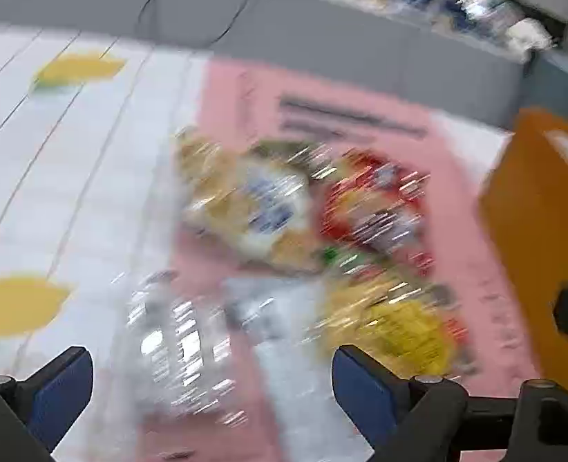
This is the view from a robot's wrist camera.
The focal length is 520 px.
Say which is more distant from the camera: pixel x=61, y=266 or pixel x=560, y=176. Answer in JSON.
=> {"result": "pixel x=560, y=176"}
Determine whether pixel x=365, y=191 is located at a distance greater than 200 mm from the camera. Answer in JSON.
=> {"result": true}
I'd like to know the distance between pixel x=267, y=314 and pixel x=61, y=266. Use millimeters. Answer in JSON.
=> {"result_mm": 130}
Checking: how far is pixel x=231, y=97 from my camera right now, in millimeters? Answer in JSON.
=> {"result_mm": 519}
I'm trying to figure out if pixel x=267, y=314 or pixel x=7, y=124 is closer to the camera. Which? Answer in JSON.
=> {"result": "pixel x=267, y=314"}
